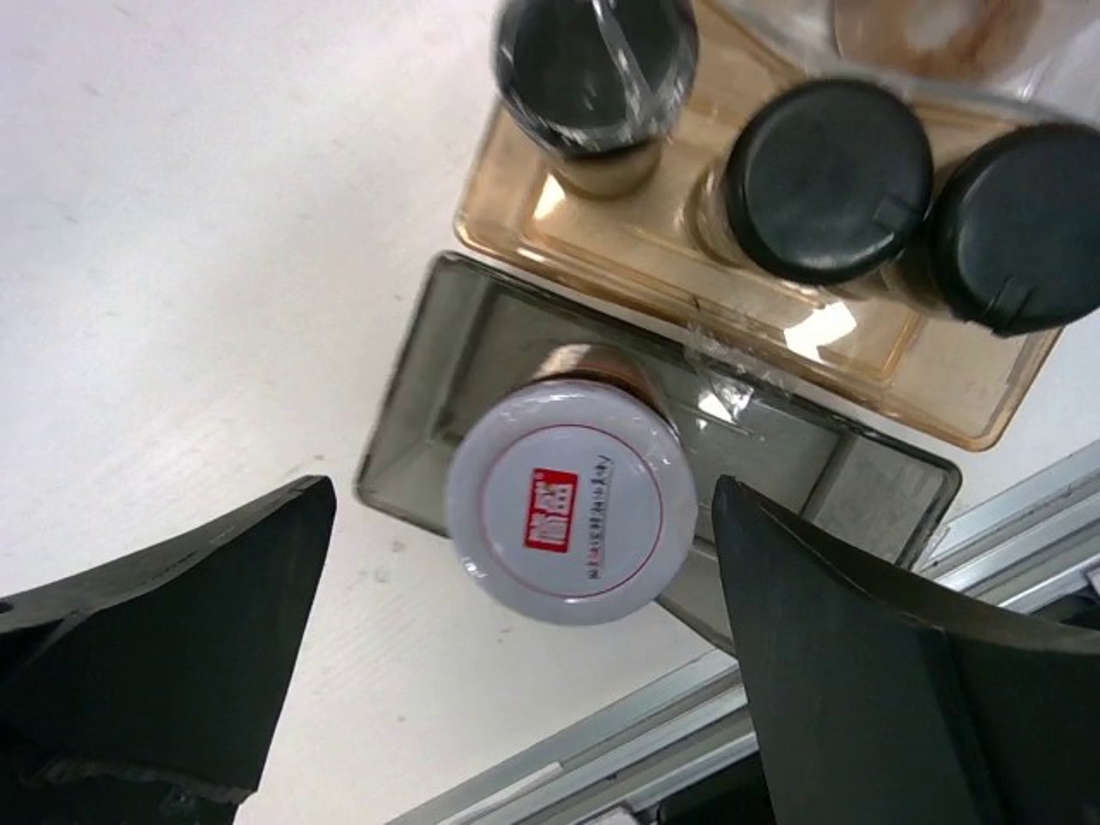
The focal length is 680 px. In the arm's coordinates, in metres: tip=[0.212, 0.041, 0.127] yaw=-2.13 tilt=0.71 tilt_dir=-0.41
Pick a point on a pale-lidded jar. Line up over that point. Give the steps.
Pale-lidded jar: at (571, 497)
Spot straight below the gripper: (522, 497)
Error right in the picture ≈ 0.013 m
Error up in the picture ≈ 0.004 m
Picture right, in the arm's axes = (cos(yaw), sin(yaw)) = (cos(-2.13), sin(-2.13)) = (-0.531, -0.848)
Picture up, in the arm's axes = (-sin(yaw), cos(yaw)) = (0.848, -0.531)
Move = error right × picture right + error up × picture up = 0.013 × (-0.531, -0.848) + 0.004 × (0.848, -0.531) = (-0.004, -0.013) m
New position = tip + move = (0.212, 0.041) + (-0.004, -0.013) = (0.208, 0.028) m
Length of the move = √((-0.004)² + (-0.013)²) = 0.014 m
Lined up to begin with (within 0.02 m)? 0.014 < 0.02, so yes
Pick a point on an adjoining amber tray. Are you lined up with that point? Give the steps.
Adjoining amber tray: at (894, 370)
Spot straight below the gripper: (522, 497)
Error right in the picture ≈ 0.115 m
Error up in the picture ≈ 0.019 m
Picture right, in the arm's axes = (cos(yaw), sin(yaw)) = (cos(-2.13), sin(-2.13)) = (-0.531, -0.848)
Picture up, in the arm's axes = (-sin(yaw), cos(yaw)) = (0.848, -0.531)
Move = error right × picture right + error up × picture up = 0.115 × (-0.531, -0.848) + 0.019 × (0.848, -0.531) = (-0.045, -0.108) m
New position = tip + move = (0.212, 0.041) + (-0.045, -0.108) = (0.167, -0.067) m
Length of the move = √((-0.045)² + (-0.108)²) = 0.117 m
Lined up (within 0.02 m)? 0.117 ≥ 0.02, so no
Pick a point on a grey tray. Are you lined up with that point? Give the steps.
Grey tray: at (430, 370)
Spot straight below the gripper: (522, 497)
Error right in the picture ≈ -0.038 m
Error up in the picture ≈ 0.021 m
Picture right, in the arm's axes = (cos(yaw), sin(yaw)) = (cos(-2.13), sin(-2.13)) = (-0.531, -0.848)
Picture up, in the arm's axes = (-sin(yaw), cos(yaw)) = (0.848, -0.531)
Move = error right × picture right + error up × picture up = -0.038 × (-0.531, -0.848) + 0.021 × (0.848, -0.531) = (0.038, 0.021) m
New position = tip + move = (0.212, 0.041) + (0.038, 0.021) = (0.250, 0.062) m
Length of the move = √(0.038² + 0.021²) = 0.043 m
Lined up (within 0.02 m)? 0.043 ≥ 0.02, so no
